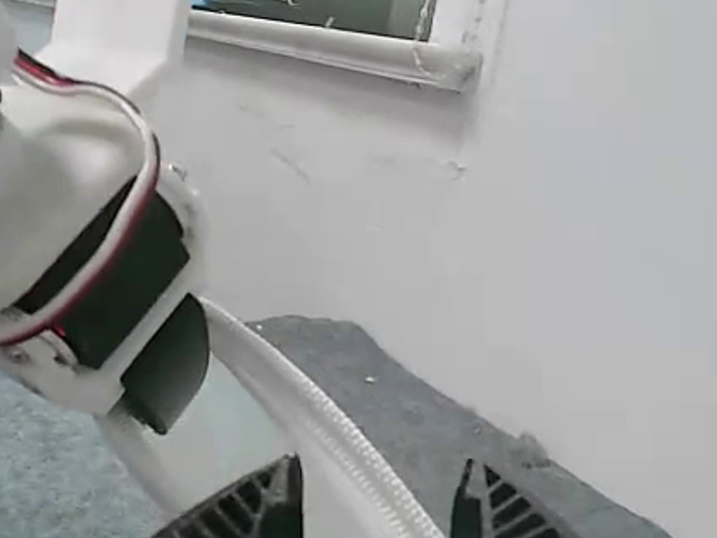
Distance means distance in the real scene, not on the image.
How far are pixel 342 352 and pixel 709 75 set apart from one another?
374 millimetres

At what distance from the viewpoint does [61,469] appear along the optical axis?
47.4 centimetres

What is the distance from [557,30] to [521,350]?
24.5cm

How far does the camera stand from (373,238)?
2.493ft

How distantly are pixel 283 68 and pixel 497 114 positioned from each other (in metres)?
0.316

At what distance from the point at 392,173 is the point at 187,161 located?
16.10 inches

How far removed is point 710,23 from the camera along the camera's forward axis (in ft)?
1.639

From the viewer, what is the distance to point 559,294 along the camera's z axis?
59.2 cm

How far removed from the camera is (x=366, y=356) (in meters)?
0.713

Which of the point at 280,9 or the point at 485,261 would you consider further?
the point at 280,9

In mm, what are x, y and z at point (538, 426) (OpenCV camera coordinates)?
(142, 124, 604)

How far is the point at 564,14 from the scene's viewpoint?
0.587 metres

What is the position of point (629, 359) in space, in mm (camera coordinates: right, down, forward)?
(192, 64, 547)

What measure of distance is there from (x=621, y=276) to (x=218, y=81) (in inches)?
23.88

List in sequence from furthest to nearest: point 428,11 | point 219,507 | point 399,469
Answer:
point 428,11
point 399,469
point 219,507

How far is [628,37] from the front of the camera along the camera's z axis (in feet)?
1.791

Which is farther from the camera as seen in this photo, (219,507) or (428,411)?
(428,411)

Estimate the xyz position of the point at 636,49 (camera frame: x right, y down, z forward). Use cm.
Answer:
(19.0, -14.9, 54.1)

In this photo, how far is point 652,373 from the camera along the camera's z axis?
533 millimetres

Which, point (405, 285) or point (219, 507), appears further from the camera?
point (405, 285)

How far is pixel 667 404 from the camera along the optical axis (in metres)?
0.523

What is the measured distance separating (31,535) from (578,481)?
0.371 metres

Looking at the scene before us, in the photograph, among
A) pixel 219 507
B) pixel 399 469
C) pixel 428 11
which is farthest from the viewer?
pixel 428 11
